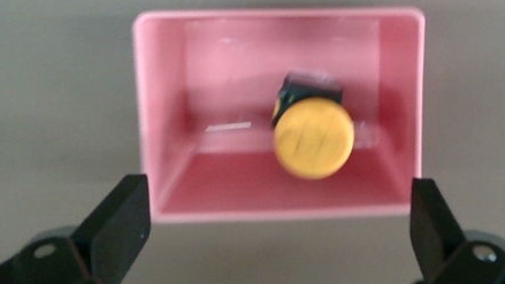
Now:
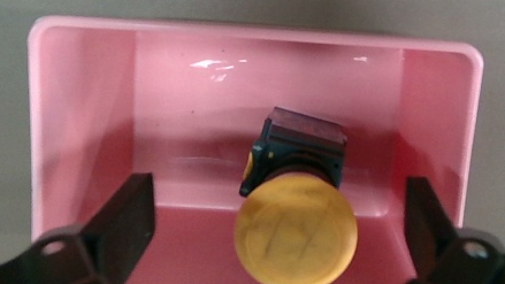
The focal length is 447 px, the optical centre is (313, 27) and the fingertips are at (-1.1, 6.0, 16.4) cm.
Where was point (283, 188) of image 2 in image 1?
[303, 106]
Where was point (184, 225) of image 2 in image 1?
[231, 163]
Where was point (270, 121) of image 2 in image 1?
[289, 76]
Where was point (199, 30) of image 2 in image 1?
[236, 14]
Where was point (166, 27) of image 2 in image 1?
[215, 13]
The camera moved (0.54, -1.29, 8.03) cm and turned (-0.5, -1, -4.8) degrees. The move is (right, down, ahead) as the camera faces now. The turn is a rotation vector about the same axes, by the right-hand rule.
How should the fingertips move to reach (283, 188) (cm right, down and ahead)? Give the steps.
In image 1: (303, 106)
Lens distortion: small
With the camera's turn undone = (303, 106) rotated by (0.5, 1, 4.8) degrees = (304, 101)
Shift in y = 101 - 188 = -87 px
Pixels from centre = 101 - 27 = 74 px
Depth = (focal length · move down - pixels from centre · move ahead) / shift = (447 · (-1.29) - 74 · 8.03) / (-87) = (-576.63 - 594.22) / (-87) = -1170.85 / (-87) = 13.5 cm
Right of the camera = (x - centre x) · depth / focal length = (283 - 313) · 13.5 / 447 = -0.9 cm
Down from the camera = (y - centre y) · depth / focal length = (188 - 27) · 13.5 / 447 = 4.9 cm
Offset = (right, down, depth) - fingertips = (-0.9, 4.9, 13.5) - (-1.1, 6.0, 16.4) = (0.2, -1.1, -2.9) cm
Between the fingers? maybe
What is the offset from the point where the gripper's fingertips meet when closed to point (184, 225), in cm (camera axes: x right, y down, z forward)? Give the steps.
In image 1: (231, 163)
Lens distortion: small
With the camera's turn undone = (231, 163) rotated by (0.5, 1, 4.8) degrees = (228, 151)
Shift in y = 151 - 225 = -74 px
Pixels from centre = 151 - 27 = 124 px
Depth = (focal length · move down - pixels from centre · move ahead) / shift = (447 · (-1.29) - 124 · 8.03) / (-74) = (-576.63 - 995.72) / (-74) = -1572.35 / (-74) = 21.2 cm
Right of the camera = (x - centre x) · depth / focal length = (184 - 313) · 21.2 / 447 = -6.1 cm
Down from the camera = (y - centre y) · depth / focal length = (225 - 27) · 21.2 / 447 = 9.4 cm
Offset = (right, down, depth) - fingertips = (-6.1, 9.4, 21.2) - (-1.1, 6.0, 16.4) = (-5.0, 3.4, 4.8) cm
Between the fingers? no
